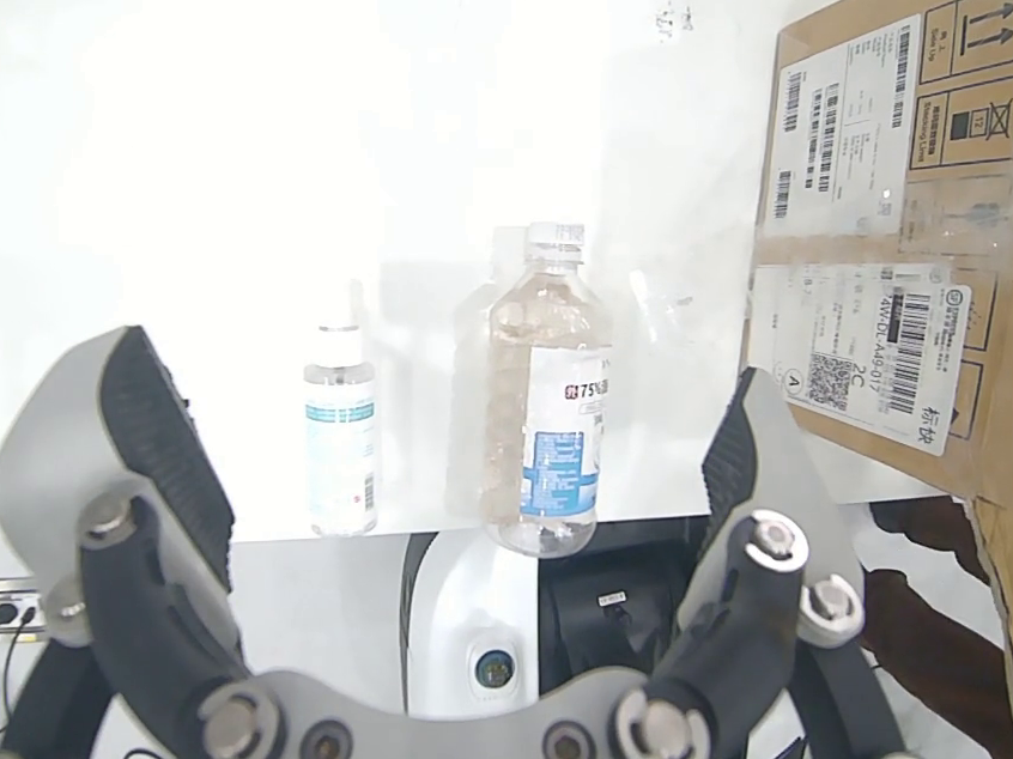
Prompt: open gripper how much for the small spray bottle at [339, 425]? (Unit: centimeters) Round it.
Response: 4

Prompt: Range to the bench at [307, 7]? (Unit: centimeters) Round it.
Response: 29

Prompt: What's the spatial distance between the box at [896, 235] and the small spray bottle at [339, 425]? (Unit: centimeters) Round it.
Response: 29

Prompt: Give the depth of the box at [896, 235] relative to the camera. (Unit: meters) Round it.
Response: 0.26

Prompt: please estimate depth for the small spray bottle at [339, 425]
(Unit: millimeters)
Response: 302

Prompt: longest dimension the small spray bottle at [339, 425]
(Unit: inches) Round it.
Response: 5

